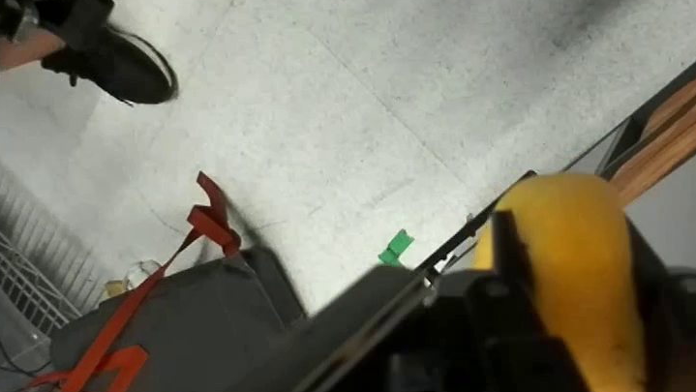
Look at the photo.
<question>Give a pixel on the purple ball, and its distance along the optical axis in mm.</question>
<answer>No purple ball visible.</answer>
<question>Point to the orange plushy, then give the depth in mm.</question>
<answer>(583, 293), 132 mm</answer>
